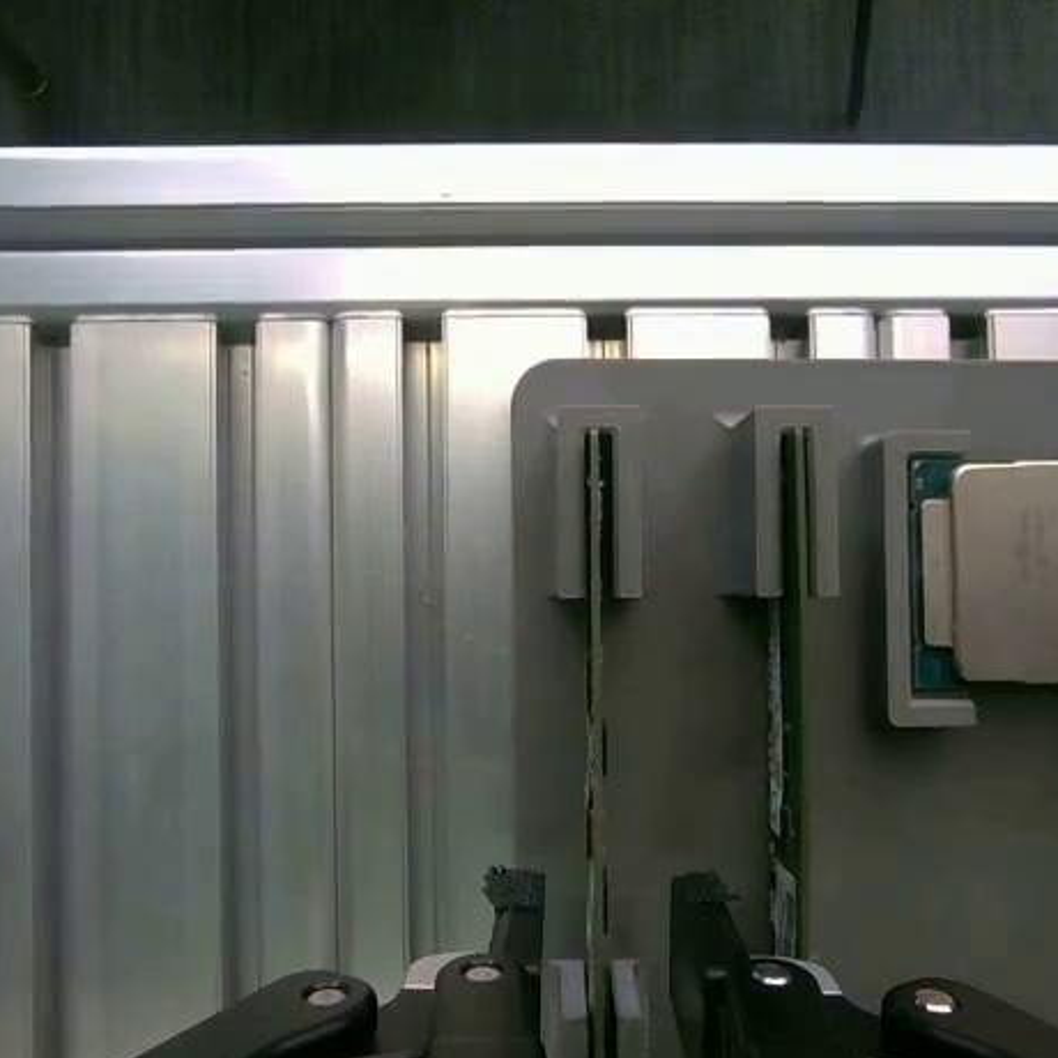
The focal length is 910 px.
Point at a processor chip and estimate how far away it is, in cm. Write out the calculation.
Position in the image: (1047, 573)
Opposite edges: (1048, 461), (1048, 681)
Size in pixels = 681 - 461 = 220 px
True size ≈ 4.3 cm
Distance = focal length · true size / size in pixels = 910 · 4.3 / 220 = 17.8 cm
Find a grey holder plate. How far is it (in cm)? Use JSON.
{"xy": [704, 757], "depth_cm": 18.5}
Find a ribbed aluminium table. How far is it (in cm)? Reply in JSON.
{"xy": [109, 691], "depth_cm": 19.0}
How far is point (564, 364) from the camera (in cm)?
19.0
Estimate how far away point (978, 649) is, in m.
0.174
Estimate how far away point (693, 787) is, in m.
0.185
